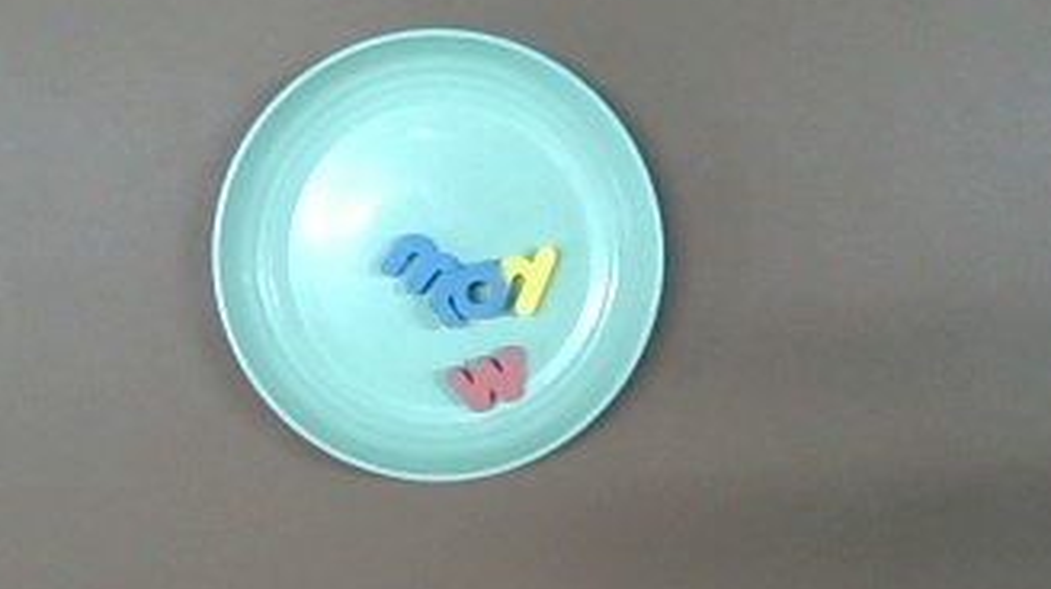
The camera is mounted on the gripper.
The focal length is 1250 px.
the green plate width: 20 cm.
